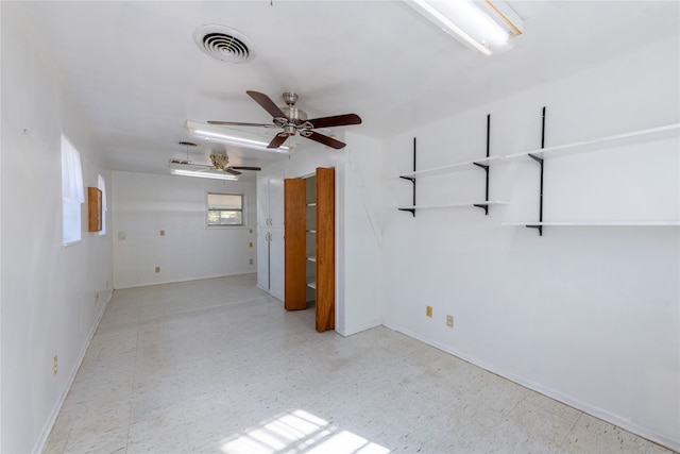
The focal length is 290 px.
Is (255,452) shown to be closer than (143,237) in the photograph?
Yes

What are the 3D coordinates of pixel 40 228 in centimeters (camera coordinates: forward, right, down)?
(175, -183, 1)

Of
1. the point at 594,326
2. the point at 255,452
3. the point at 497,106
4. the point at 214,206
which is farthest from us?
the point at 214,206

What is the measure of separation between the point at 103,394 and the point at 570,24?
3933mm

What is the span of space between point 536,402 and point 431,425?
34.8 inches

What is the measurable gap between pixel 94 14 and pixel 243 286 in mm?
4998

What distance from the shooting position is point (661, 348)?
5.73ft

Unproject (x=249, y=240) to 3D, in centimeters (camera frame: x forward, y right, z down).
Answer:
(725, -230, 35)

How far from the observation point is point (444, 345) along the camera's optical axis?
2.95 m

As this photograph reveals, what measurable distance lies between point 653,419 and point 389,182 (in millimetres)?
2824

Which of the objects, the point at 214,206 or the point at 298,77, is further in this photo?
the point at 214,206

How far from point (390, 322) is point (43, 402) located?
9.99 ft

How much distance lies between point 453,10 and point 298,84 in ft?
3.94

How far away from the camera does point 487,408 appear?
6.77 feet

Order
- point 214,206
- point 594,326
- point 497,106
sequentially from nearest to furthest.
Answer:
1. point 594,326
2. point 497,106
3. point 214,206

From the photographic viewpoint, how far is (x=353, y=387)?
7.61 ft

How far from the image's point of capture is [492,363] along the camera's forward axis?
2.56 meters

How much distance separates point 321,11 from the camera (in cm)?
142

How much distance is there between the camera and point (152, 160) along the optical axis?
4691 mm

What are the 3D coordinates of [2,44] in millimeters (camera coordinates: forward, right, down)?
(1297, -1529, -828)

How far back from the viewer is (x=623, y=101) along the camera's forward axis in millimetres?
1855

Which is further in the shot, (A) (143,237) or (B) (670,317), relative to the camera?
(A) (143,237)

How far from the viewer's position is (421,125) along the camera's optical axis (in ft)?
10.1
